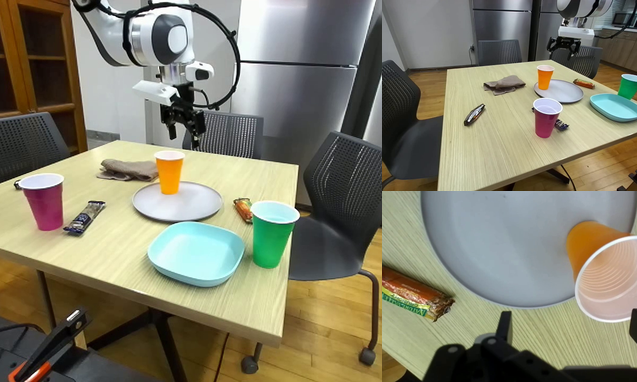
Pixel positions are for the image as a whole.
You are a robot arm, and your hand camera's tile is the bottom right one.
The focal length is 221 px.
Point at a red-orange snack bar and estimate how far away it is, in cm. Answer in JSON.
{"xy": [405, 289], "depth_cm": 29.8}
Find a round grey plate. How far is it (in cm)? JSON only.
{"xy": [504, 254], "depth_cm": 30.8}
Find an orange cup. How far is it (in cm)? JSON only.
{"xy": [594, 245], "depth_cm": 20.4}
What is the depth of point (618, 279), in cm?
25.5
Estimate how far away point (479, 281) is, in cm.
32.1
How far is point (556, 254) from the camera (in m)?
0.313
